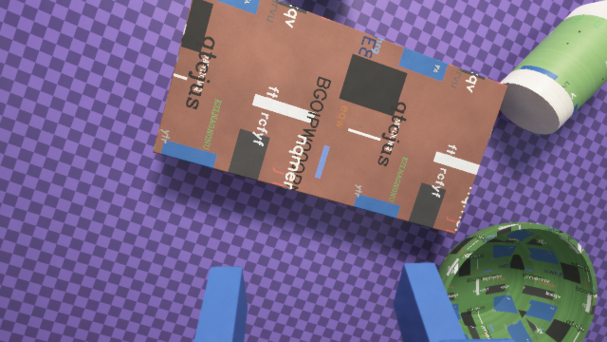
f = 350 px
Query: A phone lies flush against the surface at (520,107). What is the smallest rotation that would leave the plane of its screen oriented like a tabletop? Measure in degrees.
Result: 90
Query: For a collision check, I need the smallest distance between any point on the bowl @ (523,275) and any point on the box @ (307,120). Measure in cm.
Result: 0.9
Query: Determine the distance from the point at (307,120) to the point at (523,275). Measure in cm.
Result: 25.6
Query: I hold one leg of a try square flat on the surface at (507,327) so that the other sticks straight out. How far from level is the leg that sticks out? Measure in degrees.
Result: 40
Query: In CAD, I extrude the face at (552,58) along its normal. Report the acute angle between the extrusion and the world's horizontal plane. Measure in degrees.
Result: 36
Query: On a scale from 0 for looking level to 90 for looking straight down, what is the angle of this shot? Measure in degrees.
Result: 78
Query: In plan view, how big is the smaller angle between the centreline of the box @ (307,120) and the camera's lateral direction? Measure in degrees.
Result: 17
